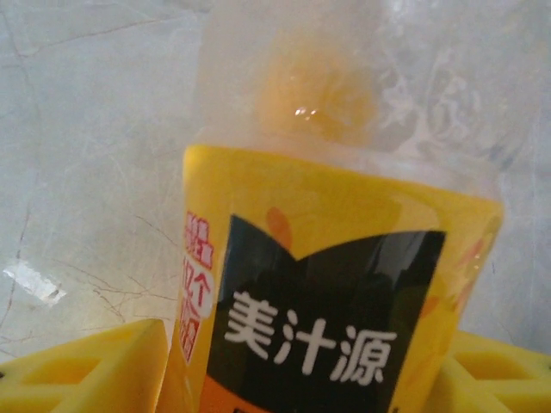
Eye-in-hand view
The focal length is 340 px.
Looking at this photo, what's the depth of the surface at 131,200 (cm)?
9.4 centimetres
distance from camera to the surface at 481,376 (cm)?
6.9 centimetres
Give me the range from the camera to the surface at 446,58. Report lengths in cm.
11.0 centimetres
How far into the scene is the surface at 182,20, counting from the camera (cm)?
9.0 centimetres
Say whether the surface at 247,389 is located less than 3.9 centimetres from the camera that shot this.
No
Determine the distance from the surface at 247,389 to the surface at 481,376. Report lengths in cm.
4.9 centimetres
